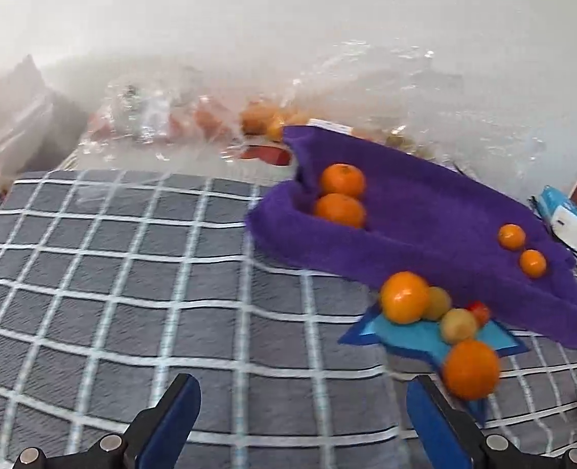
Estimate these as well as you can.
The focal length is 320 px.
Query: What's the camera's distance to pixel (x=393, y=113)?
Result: 42.9cm.
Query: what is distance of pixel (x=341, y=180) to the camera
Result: 27.4cm.
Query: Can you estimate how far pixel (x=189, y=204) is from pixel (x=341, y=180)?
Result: 13.1cm.
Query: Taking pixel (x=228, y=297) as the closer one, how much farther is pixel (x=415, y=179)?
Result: 18.2cm.
